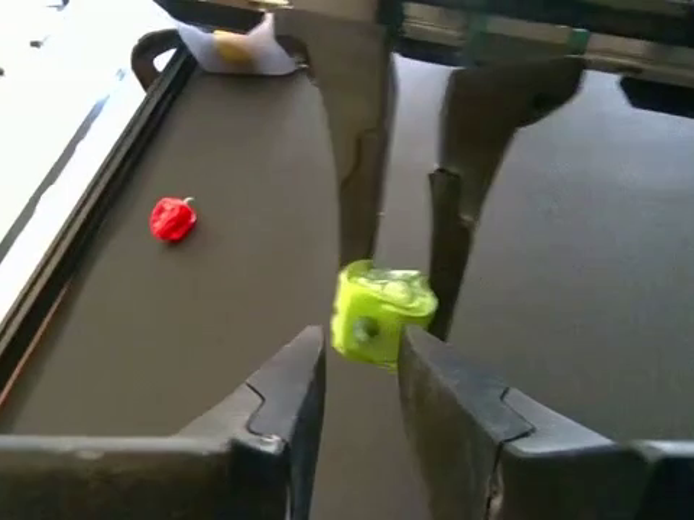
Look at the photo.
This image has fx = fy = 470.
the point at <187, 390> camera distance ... 12.4 inches
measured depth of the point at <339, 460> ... 10.9 inches
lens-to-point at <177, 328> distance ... 13.4 inches
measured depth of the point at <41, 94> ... 84.9 inches
